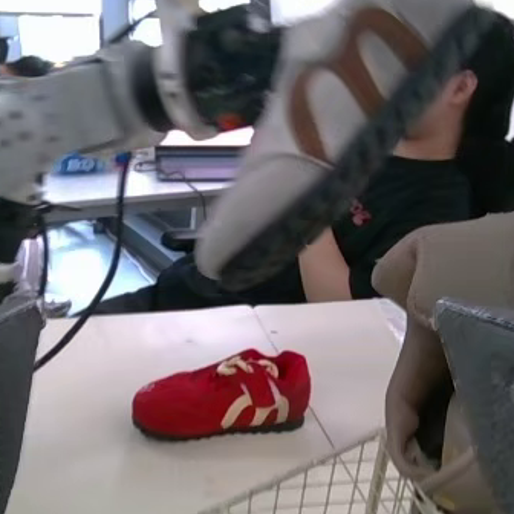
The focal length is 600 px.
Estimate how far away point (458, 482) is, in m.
0.194
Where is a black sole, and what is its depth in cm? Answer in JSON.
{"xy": [291, 424], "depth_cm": 54.4}
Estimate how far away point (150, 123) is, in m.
0.336
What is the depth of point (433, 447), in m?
0.226
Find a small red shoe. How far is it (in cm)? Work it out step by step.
Pixel: (253, 392)
Edge pixels: (133, 401), (310, 386)
Apparent size = √((310 − 133)² + (401 − 386)²) = 178 px
True size ≈ 15.7 cm
Distance = focal length × true size / apparent size = 600 × 15.7 / 178 = 52.9 cm
